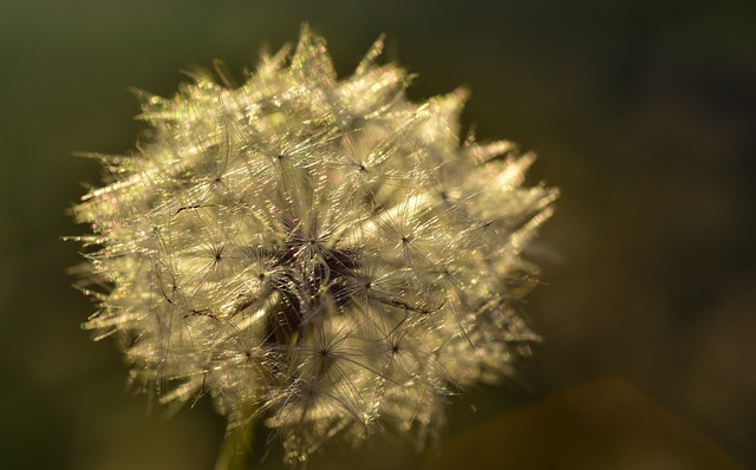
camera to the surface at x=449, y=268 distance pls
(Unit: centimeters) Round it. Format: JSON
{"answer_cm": 9}
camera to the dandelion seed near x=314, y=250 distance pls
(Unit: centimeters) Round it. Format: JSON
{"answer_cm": 9}
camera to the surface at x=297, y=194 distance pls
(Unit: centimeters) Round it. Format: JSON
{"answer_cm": 9}
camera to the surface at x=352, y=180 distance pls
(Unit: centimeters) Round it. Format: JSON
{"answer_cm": 9}
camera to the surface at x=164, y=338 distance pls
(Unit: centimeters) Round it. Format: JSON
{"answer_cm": 9}
